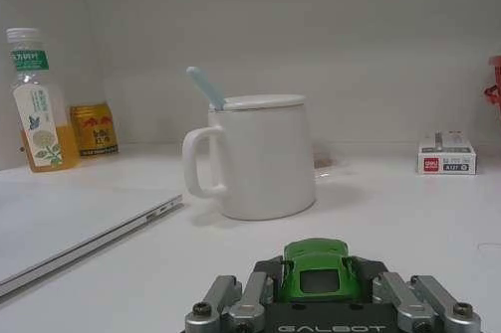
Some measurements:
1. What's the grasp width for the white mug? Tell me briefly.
To fit around the white mug, the fingers should spread 10.4 centimetres.
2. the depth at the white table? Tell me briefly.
The distance from the camera to the white table is 23.6 centimetres.
